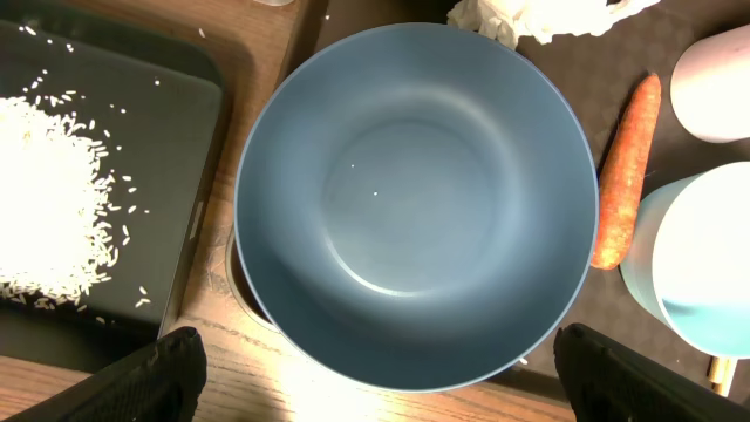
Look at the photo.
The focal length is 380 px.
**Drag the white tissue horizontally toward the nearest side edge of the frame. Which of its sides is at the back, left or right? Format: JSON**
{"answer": "left"}

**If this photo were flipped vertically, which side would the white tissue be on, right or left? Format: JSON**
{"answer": "right"}

